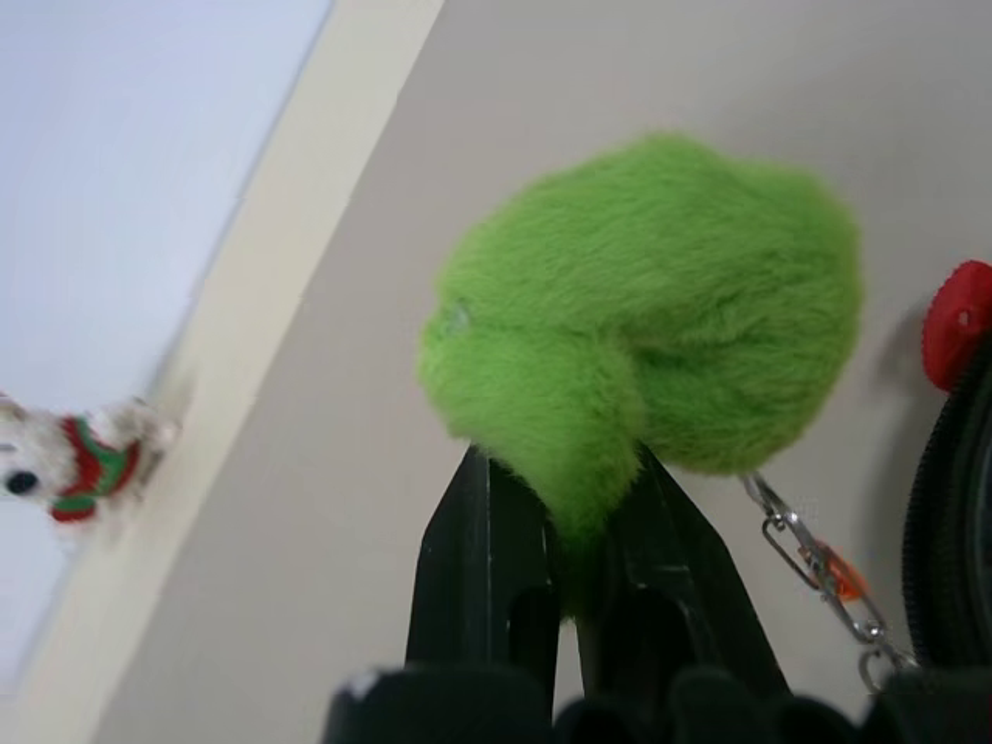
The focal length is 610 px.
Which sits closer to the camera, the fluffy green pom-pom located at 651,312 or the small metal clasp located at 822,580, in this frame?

The fluffy green pom-pom.

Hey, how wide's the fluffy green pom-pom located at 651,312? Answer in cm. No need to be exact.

5 cm.

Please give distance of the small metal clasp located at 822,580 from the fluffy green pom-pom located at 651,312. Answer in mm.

93 mm.

